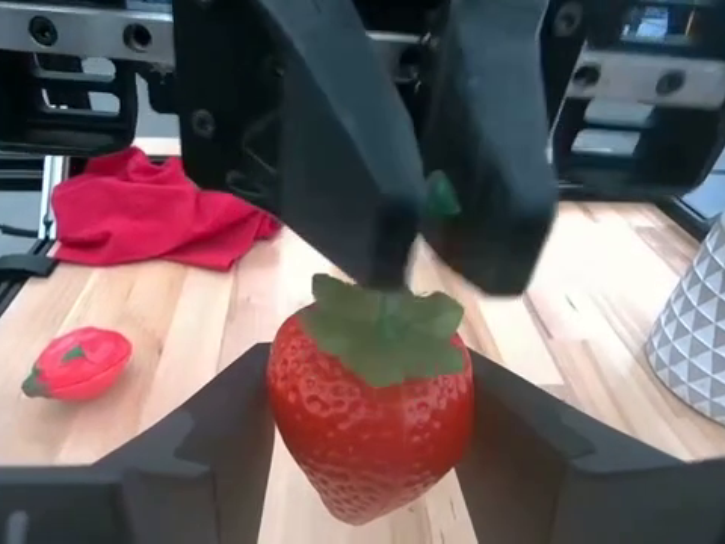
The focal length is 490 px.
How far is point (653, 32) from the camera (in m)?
0.112
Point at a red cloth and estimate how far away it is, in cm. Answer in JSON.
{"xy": [133, 212], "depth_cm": 51.0}
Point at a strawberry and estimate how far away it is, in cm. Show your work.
Position in the image: (369, 364)
Opposite edges: (268, 389), (473, 420)
Apparent size = √((473 − 268)² + (420 − 389)²) = 207 px
Actual size ≈ 3.6 cm
Distance from the camera = focal length × actual size / apparent size = 490 × 3.6 / 207 = 8.5 cm
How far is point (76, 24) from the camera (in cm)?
10.2
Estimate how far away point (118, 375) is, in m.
0.354
